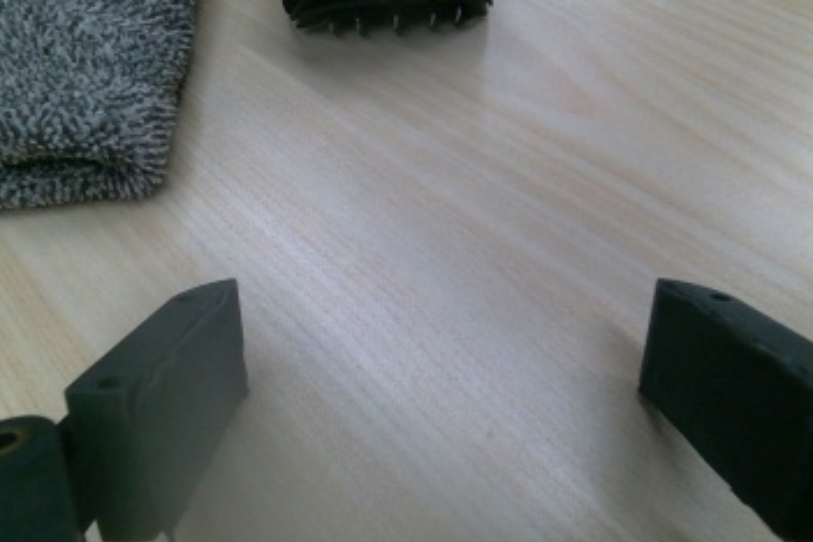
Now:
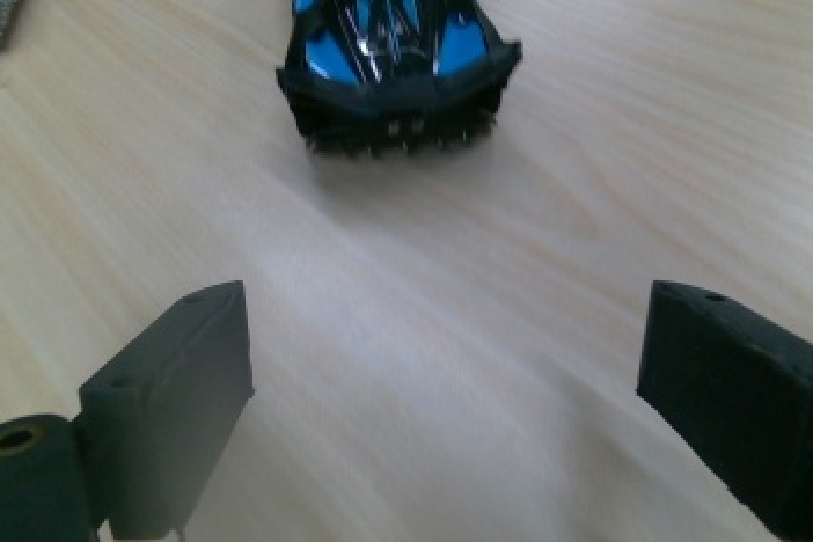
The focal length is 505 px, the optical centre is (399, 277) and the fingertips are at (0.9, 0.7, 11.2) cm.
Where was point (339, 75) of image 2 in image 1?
out of view
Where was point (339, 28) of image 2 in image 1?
out of view
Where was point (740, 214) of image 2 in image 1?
[745, 99]
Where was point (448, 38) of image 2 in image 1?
out of view
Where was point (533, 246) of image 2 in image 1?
[528, 121]
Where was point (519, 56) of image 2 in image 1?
out of view
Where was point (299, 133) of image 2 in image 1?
[284, 10]
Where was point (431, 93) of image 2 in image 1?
out of view
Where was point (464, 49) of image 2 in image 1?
out of view
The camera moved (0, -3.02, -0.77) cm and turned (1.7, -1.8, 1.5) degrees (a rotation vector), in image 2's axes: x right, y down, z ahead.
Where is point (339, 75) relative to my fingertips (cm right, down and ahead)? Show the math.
Match in image 1: out of view, so can't triangulate
Estimated depth ≈ 14.7 cm
Right of the camera = (x − centre x) × depth ÷ focal length = (339 − 399) × 14.7 ÷ 505 = -1.7 cm
Down from the camera = (y − centre y) × depth ÷ focal length = (75 − 277) × 14.7 ÷ 505 = -5.9 cm
From the fingertips = (right, down, depth) − fingertips = (-1.7, -5.9, 14.7) − (0.9, 0.7, 11.2) = (-2.6, -6.6, 3.5) cm
Between the fingers? no
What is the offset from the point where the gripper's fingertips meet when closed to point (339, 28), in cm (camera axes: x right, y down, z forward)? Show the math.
Match in image 1: out of view, so can't triangulate
Estimated depth ≈ 15.4 cm
Right of the camera = (x − centre x) × depth ÷ focal length = (339 − 399) × 15.4 ÷ 505 = -1.8 cm
Down from the camera = (y − centre y) × depth ÷ focal length = (28 − 277) × 15.4 ÷ 505 = -7.6 cm
From the fingertips = (right, down, depth) − fingertips = (-1.8, -7.6, 15.4) − (0.9, 0.7, 11.2) = (-2.7, -8.3, 4.2) cm
Between the fingers? no
